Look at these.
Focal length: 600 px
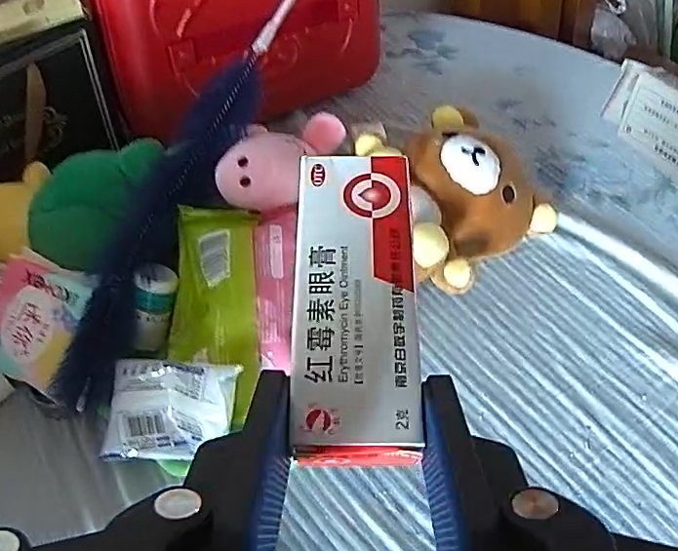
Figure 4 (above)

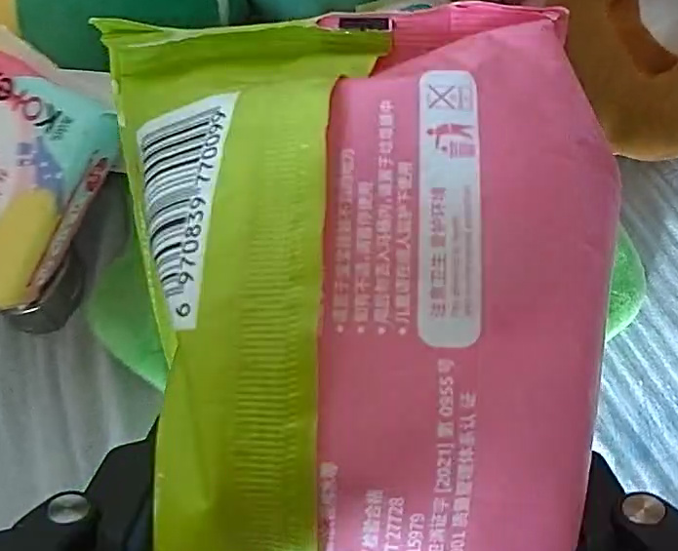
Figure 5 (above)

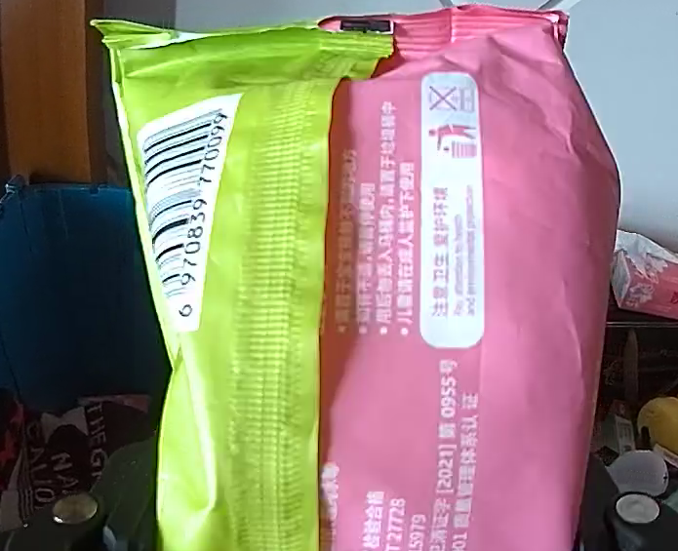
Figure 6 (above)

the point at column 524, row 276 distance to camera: 0.081 metres
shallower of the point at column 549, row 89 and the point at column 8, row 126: the point at column 549, row 89
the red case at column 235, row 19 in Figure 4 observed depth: 0.531 metres
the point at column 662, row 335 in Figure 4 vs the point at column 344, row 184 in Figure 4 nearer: the point at column 344, row 184 in Figure 4
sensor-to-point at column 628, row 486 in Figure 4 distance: 0.358 metres
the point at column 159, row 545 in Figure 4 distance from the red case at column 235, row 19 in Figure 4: 0.543 metres
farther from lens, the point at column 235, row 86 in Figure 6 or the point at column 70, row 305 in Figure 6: the point at column 70, row 305 in Figure 6
